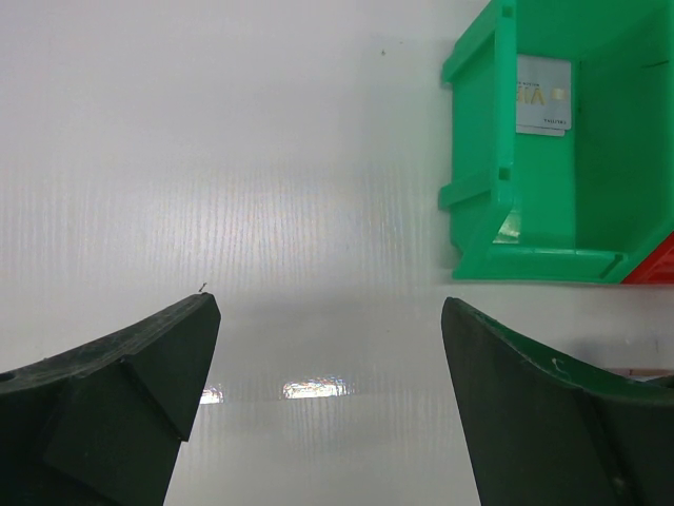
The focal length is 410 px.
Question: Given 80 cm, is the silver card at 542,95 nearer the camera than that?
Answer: yes

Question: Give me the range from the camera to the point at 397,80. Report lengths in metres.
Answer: around 0.291 m

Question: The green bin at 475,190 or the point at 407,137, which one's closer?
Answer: the green bin at 475,190

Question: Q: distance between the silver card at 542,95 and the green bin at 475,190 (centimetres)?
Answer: around 12.6 cm

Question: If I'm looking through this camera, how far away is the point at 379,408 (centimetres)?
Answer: around 27.7 cm

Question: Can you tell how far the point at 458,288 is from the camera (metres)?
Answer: around 0.291 m

